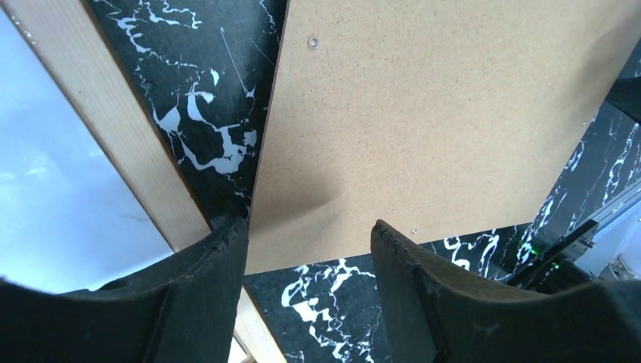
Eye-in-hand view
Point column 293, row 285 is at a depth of 209 mm.
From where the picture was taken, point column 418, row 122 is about 179 mm away.
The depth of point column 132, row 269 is 147 mm.
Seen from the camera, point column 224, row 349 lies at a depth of 109 mm.
